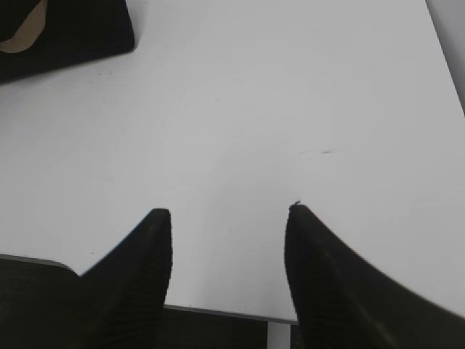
How far do I need to slide sideways to line up with the bag at [65, 32]?
(a) right 18.1 centimeters (b) left 18.1 centimeters
b
In the gripper's own frame, what's the up/down move from the current aim to the bag at [65, 32]?
(a) up 3.7 centimeters (b) down 3.7 centimeters
a
What is the depth gap between the gripper fingertips and the bag at [65, 32], along the approach direction only?
(a) 15.6 centimeters (b) 33.9 centimeters
b
